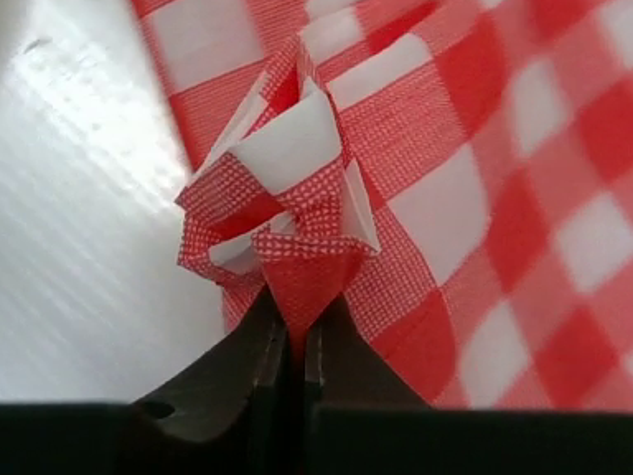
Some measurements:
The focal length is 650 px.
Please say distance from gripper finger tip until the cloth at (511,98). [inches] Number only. 4.7
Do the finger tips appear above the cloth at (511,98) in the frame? no
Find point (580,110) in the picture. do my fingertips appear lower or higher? lower
